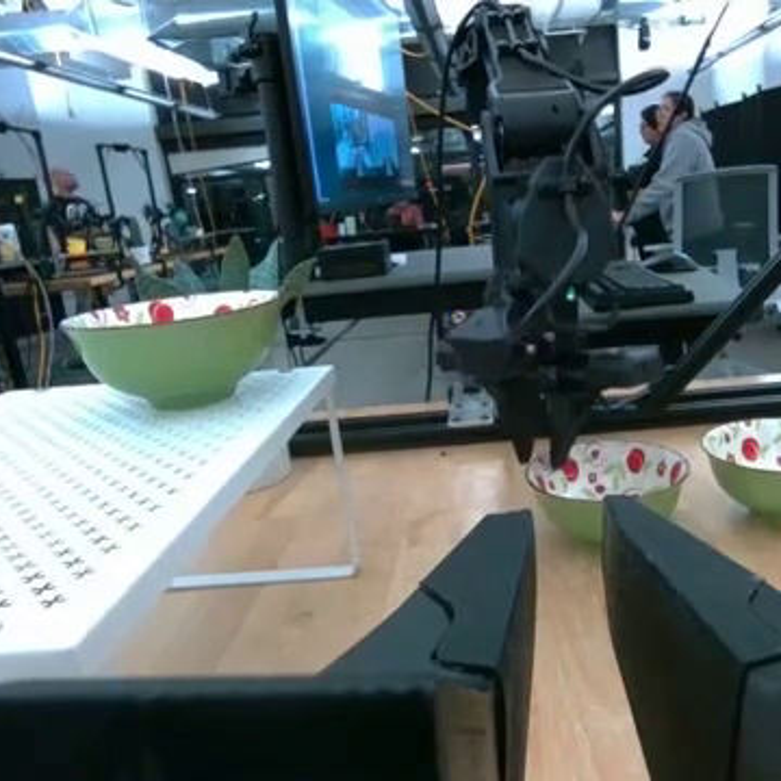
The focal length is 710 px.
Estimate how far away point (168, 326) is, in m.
0.353
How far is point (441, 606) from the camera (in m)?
0.070
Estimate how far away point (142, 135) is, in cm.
447.6
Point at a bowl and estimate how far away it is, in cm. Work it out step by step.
Location: (170, 348)
Edge pixels: (87, 366), (271, 339)
Span in the image = sqrt((271 - 87)^2 + (366 - 339)^2) = 186 px
Real span: about 9.5 cm
Depth = focal length * real span / span in the image = 710 * 9.5 / 186 = 36.3 cm
